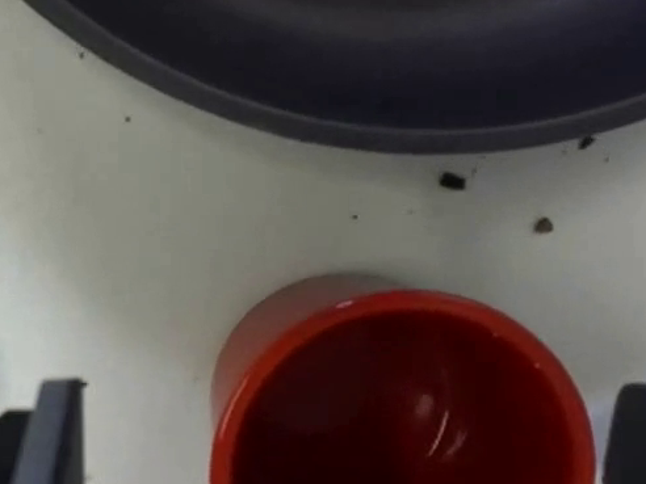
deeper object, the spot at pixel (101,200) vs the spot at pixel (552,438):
The spot at pixel (101,200)
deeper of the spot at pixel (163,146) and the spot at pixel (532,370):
The spot at pixel (163,146)
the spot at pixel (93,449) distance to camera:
298 mm
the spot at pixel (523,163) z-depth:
313 mm
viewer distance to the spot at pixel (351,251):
307 mm
